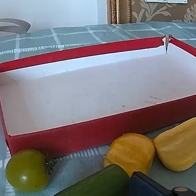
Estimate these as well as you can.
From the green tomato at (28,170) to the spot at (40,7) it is 696 millimeters.
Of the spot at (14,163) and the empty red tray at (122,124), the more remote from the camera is the empty red tray at (122,124).
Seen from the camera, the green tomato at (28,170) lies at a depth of 167 millimeters.
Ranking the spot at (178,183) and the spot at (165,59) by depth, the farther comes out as the spot at (165,59).
